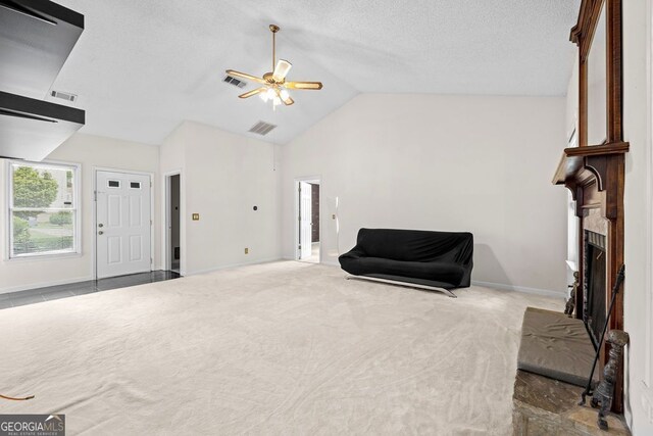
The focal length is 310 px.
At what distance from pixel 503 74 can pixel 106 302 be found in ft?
18.5

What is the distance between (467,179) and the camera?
491 cm

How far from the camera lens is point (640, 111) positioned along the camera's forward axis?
118cm

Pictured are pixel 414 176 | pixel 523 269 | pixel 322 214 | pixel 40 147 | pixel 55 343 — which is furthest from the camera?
pixel 322 214

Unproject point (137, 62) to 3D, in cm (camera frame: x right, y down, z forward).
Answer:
(-237, -194, 391)

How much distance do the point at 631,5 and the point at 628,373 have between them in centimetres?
151

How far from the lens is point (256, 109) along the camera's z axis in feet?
18.6

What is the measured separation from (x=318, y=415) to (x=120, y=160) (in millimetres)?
5805

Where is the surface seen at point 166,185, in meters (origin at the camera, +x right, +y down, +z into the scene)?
(-3.17, -0.65, 6.21)

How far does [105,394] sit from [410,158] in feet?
16.3

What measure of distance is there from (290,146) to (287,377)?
581cm

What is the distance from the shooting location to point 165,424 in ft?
5.55

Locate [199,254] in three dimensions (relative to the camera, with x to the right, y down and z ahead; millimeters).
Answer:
(-2346, 678, 5777)

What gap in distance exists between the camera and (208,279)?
5.21 metres

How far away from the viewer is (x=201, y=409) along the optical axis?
5.95 ft

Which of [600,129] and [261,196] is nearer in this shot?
[600,129]

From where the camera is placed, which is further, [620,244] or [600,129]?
[600,129]

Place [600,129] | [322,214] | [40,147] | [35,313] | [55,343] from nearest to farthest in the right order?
[40,147], [600,129], [55,343], [35,313], [322,214]

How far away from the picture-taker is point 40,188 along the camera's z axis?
4867 mm

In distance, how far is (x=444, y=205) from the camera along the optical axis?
5.12 m

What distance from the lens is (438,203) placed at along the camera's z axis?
5176mm

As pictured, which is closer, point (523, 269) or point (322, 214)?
point (523, 269)

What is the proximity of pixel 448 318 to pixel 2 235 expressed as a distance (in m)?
6.08
